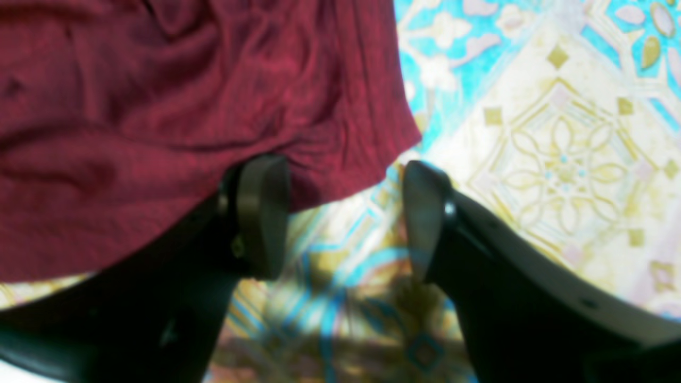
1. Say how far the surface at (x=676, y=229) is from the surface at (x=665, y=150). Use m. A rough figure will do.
0.03 m.
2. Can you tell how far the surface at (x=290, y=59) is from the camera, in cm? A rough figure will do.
11 cm.
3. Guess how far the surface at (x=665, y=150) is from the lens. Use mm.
112 mm.
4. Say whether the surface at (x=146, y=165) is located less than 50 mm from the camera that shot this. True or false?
False.
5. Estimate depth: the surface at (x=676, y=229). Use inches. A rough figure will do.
4 in.
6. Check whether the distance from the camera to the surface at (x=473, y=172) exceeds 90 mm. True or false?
True.
